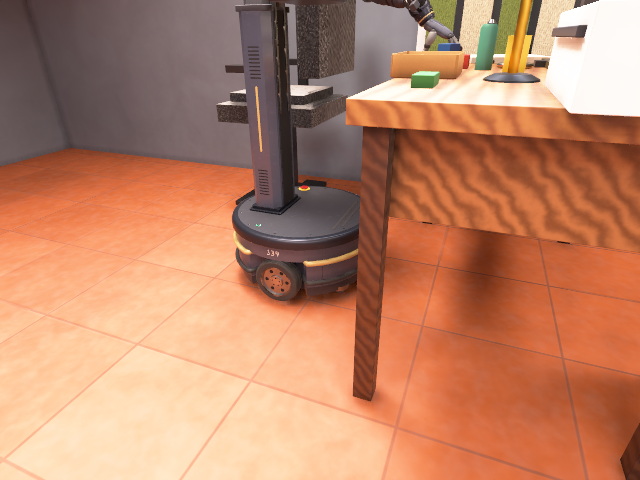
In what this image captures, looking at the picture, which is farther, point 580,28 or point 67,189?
point 67,189

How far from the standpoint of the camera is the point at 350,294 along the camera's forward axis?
1435 millimetres

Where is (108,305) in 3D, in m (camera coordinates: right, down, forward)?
(-0.745, 0.231, 1.391)

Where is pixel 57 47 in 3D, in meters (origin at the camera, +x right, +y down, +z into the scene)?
(-1.990, -1.459, 2.992)

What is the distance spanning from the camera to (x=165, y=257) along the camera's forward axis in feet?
5.55

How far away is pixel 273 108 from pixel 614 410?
4.159 ft

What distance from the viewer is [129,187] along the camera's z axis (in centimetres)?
249.1

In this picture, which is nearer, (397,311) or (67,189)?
(397,311)

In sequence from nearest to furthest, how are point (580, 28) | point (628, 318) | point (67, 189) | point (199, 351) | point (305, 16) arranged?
point (580, 28)
point (199, 351)
point (628, 318)
point (305, 16)
point (67, 189)

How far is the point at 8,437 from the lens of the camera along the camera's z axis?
36.73 inches

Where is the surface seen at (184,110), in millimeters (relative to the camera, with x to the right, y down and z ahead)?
(-965, -922, 2811)

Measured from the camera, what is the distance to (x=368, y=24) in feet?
7.00

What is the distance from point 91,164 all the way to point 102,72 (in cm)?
68.7

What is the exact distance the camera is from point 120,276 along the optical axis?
1.56 m

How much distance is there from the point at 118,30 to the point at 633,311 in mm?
3288

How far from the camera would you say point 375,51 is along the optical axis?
7.145 ft

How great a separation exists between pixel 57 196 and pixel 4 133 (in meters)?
1.09

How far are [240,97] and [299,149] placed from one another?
80.5 centimetres

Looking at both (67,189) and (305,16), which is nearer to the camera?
(305,16)

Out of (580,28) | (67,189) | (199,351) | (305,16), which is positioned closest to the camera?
(580,28)

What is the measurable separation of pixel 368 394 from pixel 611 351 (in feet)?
2.48

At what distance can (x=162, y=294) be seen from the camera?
1.45 metres

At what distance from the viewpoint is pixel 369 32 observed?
2148mm
